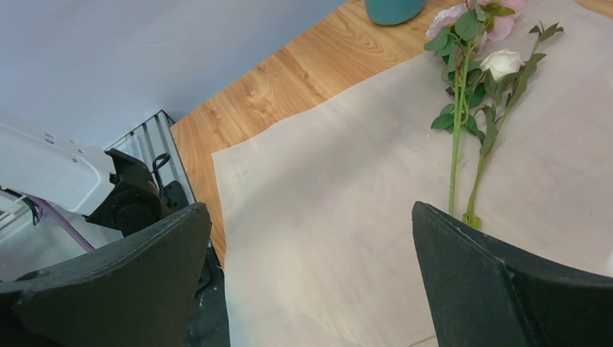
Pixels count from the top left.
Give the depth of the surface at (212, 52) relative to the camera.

65.9 cm

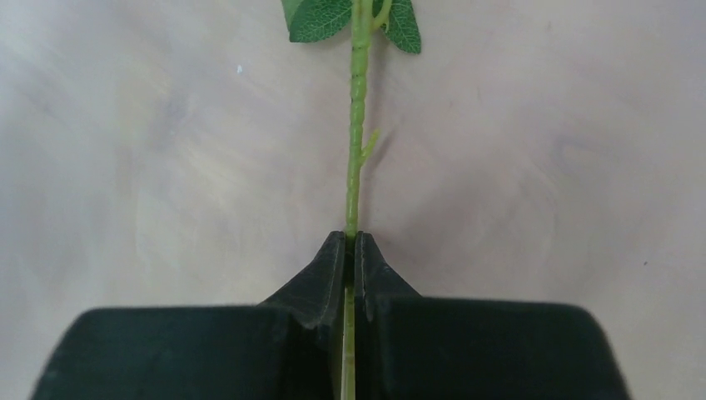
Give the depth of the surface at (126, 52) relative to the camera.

17.0 cm

